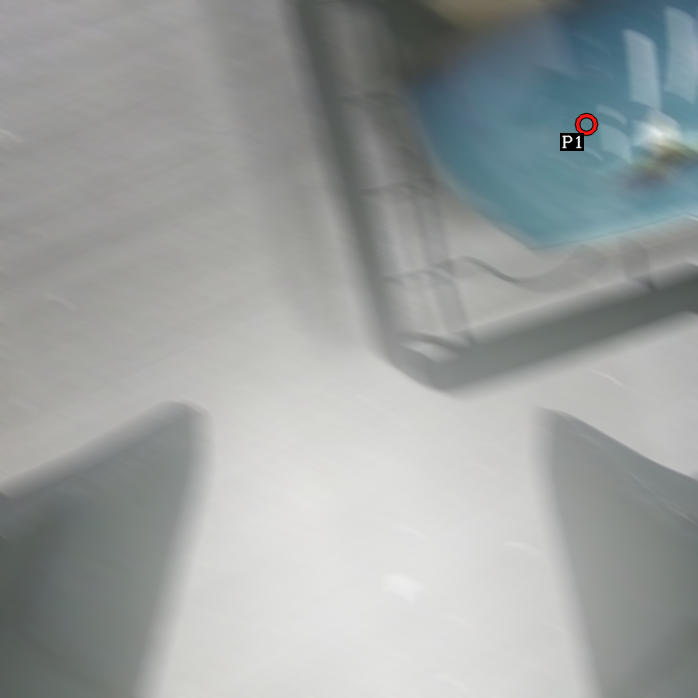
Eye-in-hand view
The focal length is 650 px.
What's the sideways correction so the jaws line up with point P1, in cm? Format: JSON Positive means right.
{"right_cm": 5.6}
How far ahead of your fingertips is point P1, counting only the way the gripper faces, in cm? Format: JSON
{"value_cm": 7.0}
